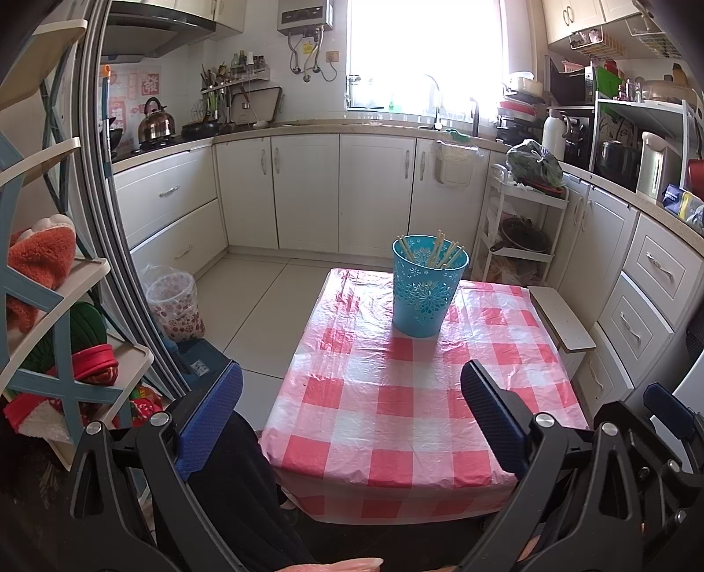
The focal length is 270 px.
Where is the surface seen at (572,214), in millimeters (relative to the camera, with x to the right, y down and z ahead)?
(984, -317, 864)

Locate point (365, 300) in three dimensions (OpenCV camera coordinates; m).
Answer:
(0.034, 0.031, 0.586)

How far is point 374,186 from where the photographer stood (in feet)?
4.206

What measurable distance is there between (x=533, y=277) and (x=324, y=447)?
4.219ft

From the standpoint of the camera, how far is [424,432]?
328 mm

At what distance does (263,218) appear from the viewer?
148.8 centimetres

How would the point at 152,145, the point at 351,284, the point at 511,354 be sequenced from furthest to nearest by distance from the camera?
the point at 152,145 → the point at 351,284 → the point at 511,354

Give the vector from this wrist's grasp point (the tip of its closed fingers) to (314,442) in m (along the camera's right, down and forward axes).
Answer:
(-0.046, 0.172, 0.182)

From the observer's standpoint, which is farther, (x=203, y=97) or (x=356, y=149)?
(x=203, y=97)

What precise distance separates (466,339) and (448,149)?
0.868 meters

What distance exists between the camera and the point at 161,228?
40.58 inches

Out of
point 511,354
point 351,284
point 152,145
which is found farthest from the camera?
point 152,145

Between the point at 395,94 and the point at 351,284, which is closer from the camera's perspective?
the point at 351,284

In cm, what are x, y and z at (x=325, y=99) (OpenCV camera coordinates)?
(-16.4, -125.3, 150.4)

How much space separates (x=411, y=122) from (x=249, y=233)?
1.270 metres

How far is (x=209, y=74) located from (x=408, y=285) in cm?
208.1

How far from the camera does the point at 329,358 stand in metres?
0.447

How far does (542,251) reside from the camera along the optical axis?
1.034m

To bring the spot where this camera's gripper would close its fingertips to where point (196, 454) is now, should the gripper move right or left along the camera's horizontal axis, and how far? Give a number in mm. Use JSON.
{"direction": "left", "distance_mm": 50}

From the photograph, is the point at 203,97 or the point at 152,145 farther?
the point at 203,97

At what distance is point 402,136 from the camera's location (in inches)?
44.09

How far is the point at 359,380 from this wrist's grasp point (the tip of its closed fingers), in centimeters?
30.3

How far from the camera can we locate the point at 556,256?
101.7cm

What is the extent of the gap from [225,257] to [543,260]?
1822 mm

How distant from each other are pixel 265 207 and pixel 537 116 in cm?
168.6

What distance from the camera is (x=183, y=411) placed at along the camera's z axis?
72 mm

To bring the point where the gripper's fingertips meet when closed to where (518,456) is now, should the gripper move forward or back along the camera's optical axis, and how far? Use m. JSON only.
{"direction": "back", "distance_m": 0.073}
